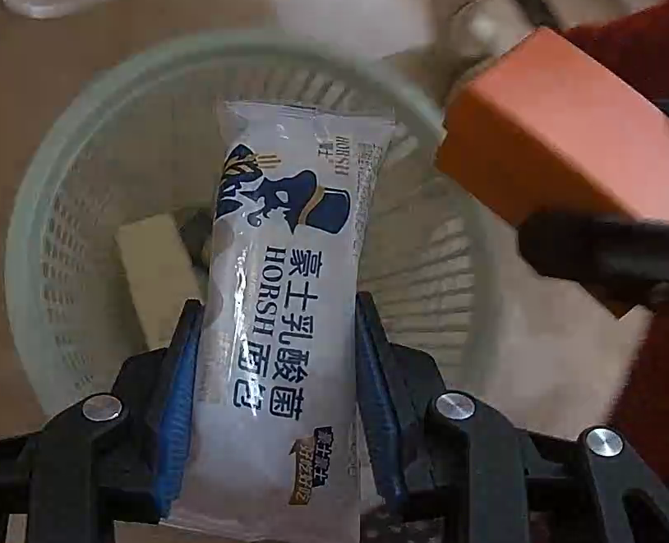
The point at (615, 166) is how far from the point at (478, 181)? Report lengths in cm. approximately 3.5 centimeters
please estimate depth for the point at (658, 130)
Report lengths in cm. approximately 12.1 centimeters
How far off is the point at (64, 218) from whoever took this picture? Report lengths in cm. approximately 22.4 centimeters
What distance separates the point at (11, 131) from the point at (64, 218)? Report lengths in cm. approximately 26.1 centimeters
